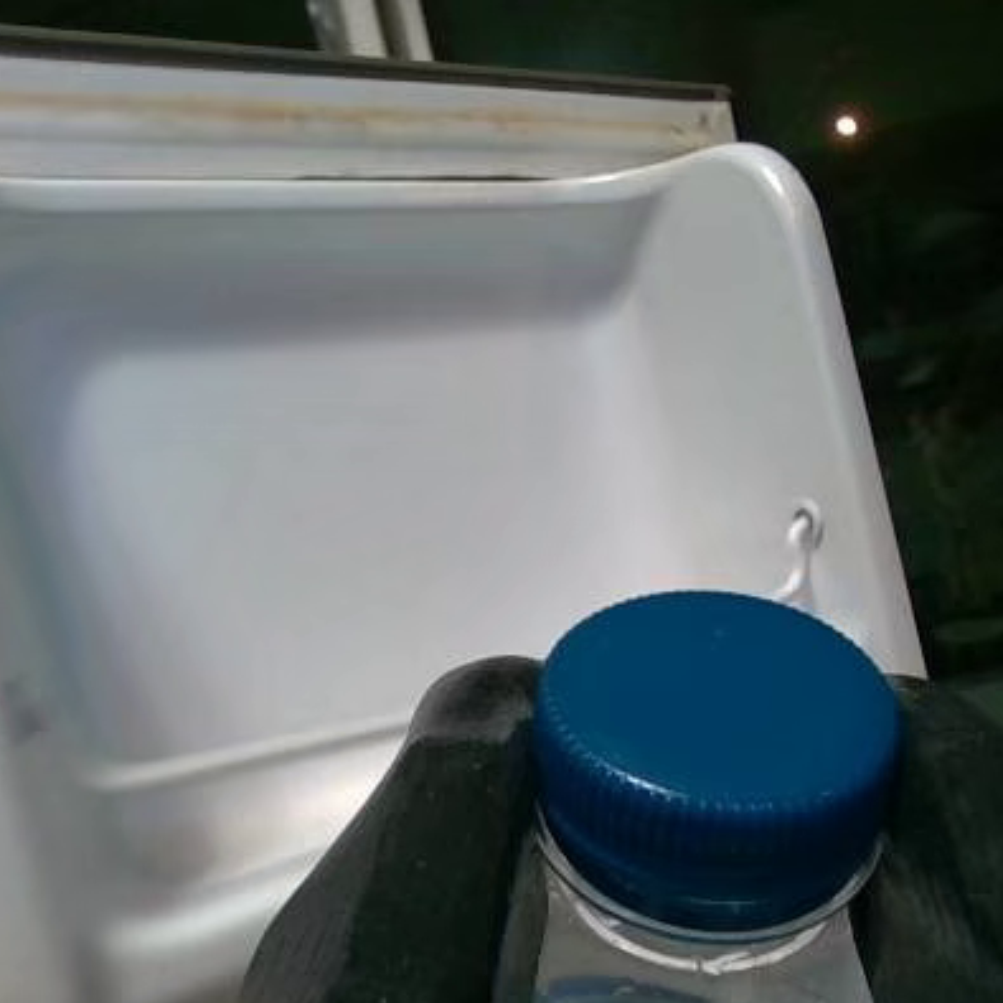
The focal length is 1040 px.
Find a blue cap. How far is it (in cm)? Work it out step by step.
Position in the image: (719, 730)
Edge pixels: (539, 761), (892, 761)
Apparent span = 892 − 539 = 353 px
Real span ≈ 2.6 cm
Depth = focal length × real span / apparent span = 1040 × 2.6 / 353 = 7.7 cm
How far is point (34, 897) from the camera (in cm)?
19.0
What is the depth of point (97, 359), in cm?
22.6
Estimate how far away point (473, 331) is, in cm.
28.0
